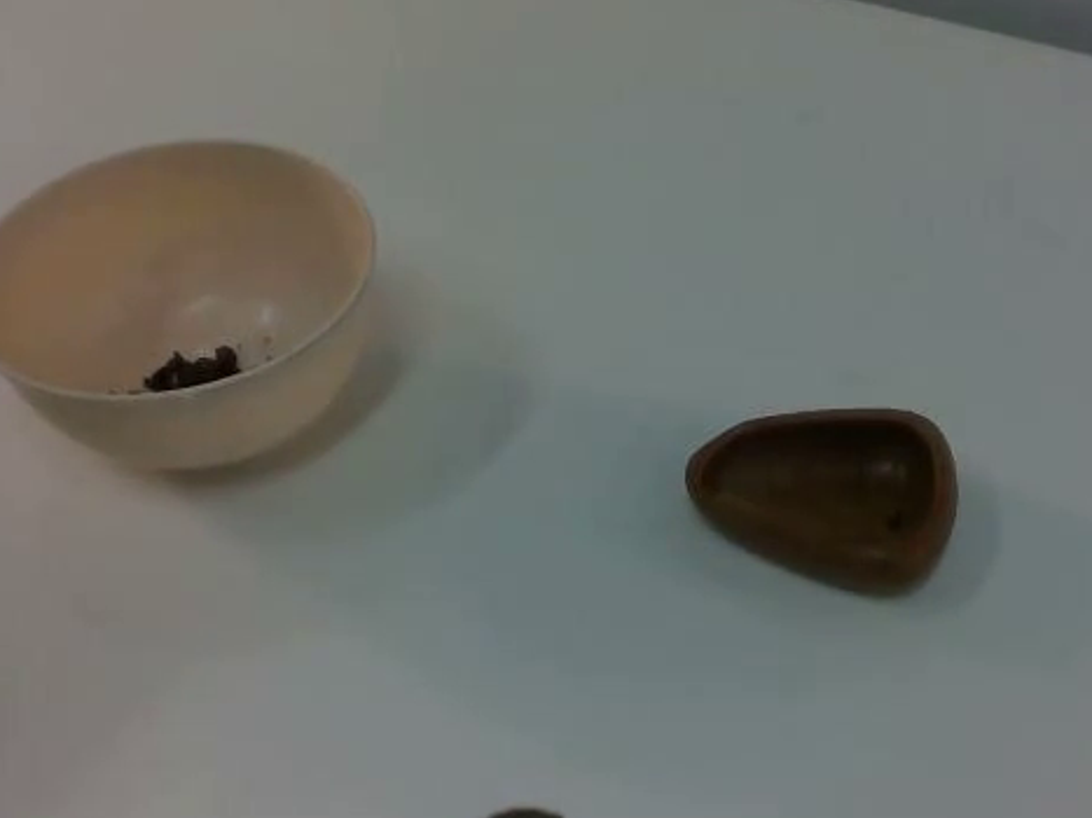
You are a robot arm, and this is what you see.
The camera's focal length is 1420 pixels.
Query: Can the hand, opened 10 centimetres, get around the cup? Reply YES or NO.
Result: YES
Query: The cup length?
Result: ~9.1 centimetres
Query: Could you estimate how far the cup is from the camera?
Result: ~51.5 centimetres
